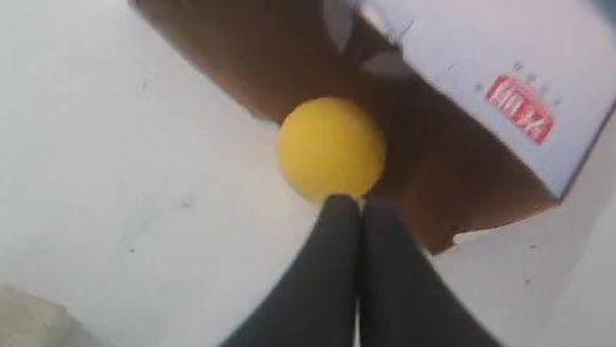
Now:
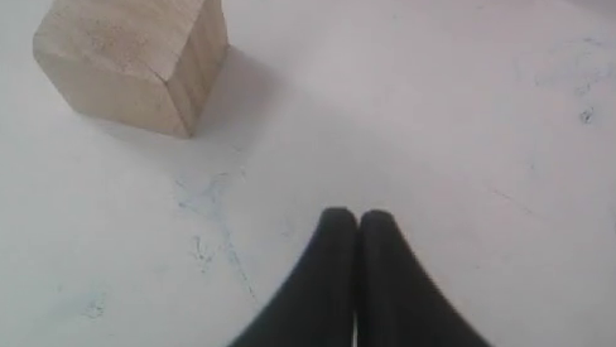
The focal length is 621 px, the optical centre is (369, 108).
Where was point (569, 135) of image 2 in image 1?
out of view
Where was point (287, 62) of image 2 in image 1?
out of view
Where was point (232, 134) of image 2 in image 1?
out of view
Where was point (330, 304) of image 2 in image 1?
on the gripper
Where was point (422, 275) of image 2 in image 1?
on the gripper
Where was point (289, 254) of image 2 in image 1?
out of view
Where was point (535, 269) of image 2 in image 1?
out of view
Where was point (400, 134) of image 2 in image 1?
out of view
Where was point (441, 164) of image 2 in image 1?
out of view
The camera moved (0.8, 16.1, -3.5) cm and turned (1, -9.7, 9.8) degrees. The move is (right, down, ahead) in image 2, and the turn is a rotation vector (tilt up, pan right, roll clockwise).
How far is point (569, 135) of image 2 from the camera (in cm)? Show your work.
Match in image 1: out of view, so can't triangulate
Depth by eye: about 34.5 cm
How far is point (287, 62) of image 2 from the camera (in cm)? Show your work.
Match in image 1: out of view, so can't triangulate
Depth by eye: about 35.2 cm
